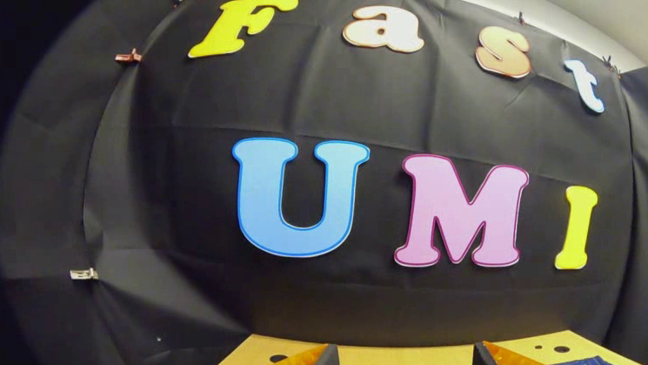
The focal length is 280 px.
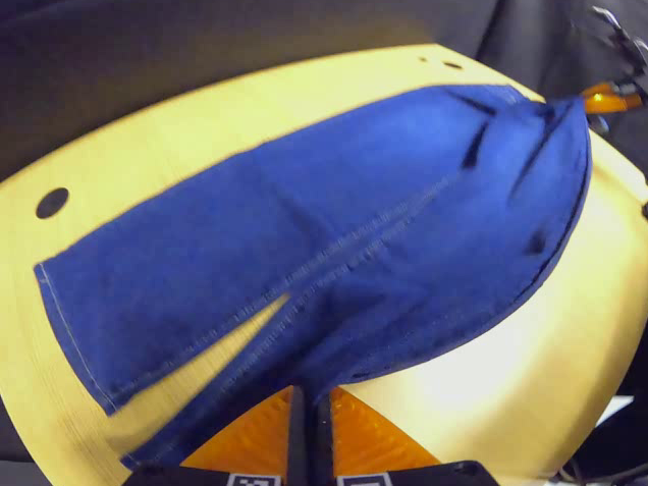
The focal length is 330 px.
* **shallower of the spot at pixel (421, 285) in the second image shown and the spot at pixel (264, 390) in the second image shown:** the spot at pixel (264, 390) in the second image shown
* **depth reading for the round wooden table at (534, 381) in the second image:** 0.204 metres
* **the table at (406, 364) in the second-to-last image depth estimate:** 0.490 metres
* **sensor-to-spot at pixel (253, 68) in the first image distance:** 0.680 metres
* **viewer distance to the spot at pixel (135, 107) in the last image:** 0.360 metres
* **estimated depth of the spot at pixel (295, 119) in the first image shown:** 0.638 metres
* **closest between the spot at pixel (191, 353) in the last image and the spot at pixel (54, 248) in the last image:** the spot at pixel (191, 353) in the last image
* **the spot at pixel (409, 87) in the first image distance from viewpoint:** 0.609 metres
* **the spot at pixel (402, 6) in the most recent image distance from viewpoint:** 0.443 metres
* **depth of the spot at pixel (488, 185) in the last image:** 0.305 metres
